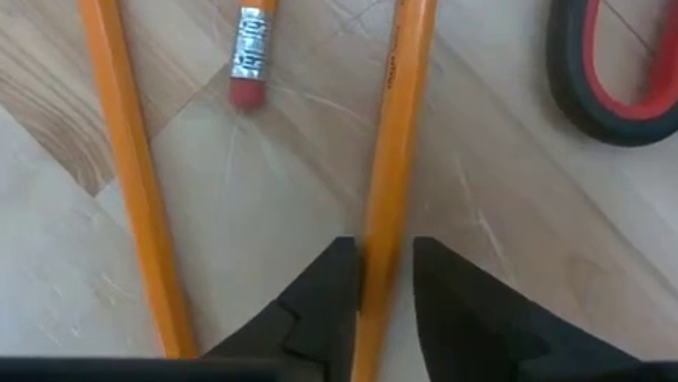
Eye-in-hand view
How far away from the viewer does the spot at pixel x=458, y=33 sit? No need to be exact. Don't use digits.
four inches
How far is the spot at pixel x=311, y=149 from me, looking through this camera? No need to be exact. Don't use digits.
four inches
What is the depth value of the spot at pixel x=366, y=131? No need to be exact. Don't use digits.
four inches
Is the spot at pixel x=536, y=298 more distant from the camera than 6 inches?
no
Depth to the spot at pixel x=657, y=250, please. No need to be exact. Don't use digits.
four inches
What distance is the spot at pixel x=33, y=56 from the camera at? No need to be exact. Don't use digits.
four inches
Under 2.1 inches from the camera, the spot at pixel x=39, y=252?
no
